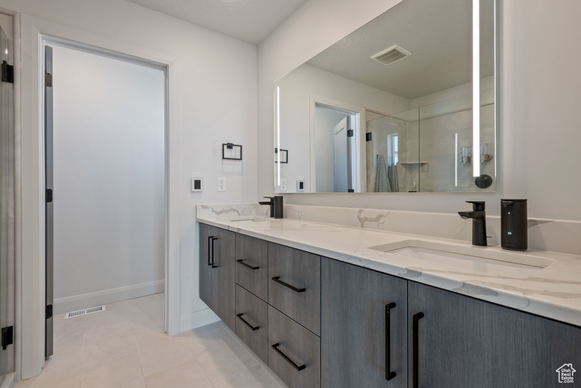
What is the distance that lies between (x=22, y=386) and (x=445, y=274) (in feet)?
7.18

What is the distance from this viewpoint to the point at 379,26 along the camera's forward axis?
1446 mm

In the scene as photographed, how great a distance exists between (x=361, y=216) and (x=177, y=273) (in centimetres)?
145

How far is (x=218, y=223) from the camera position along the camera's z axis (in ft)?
5.88

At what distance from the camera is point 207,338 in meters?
2.00

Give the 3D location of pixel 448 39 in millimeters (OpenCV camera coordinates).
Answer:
(680, -664, 1188)

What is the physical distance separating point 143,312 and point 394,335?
2382mm

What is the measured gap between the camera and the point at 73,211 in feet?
8.07

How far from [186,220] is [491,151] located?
6.38ft

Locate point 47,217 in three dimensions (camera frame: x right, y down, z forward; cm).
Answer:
(-151, 15, 172)

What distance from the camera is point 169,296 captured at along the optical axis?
6.77 ft

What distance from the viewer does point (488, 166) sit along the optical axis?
42.0 inches

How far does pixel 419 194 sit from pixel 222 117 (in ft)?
5.50

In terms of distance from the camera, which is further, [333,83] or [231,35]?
[231,35]

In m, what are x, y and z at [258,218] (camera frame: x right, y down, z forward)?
(-0.26, 0.20, 2.21)

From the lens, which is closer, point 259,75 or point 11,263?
point 11,263

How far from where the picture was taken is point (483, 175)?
108 cm

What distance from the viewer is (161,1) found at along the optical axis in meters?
1.92

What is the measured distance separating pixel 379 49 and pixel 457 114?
0.58m

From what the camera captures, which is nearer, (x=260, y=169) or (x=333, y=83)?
(x=333, y=83)

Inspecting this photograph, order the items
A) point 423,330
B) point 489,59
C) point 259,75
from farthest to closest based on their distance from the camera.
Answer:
point 259,75 → point 489,59 → point 423,330

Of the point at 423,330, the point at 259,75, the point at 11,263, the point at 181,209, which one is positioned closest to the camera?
the point at 423,330

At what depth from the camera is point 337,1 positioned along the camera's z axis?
1688mm
